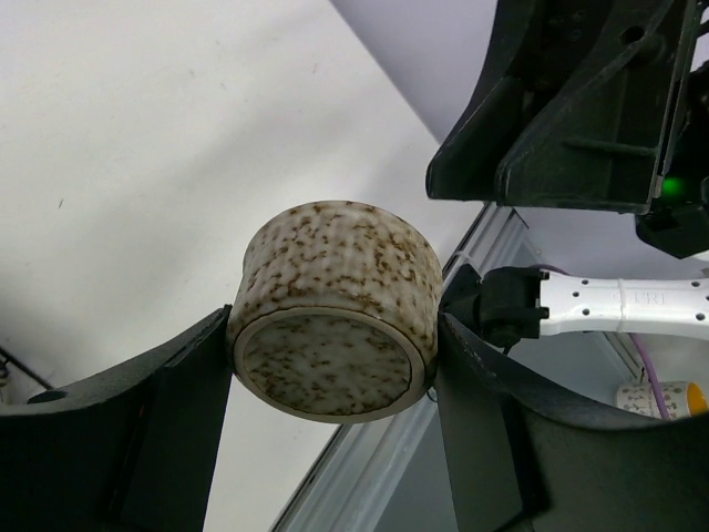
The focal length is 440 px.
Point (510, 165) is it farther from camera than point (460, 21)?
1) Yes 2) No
2
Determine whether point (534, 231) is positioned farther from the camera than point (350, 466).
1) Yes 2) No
1
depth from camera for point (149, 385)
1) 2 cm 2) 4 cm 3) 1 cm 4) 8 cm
4
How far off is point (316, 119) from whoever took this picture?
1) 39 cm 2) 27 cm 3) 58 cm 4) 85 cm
3
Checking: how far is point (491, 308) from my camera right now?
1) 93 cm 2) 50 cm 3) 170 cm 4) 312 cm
2
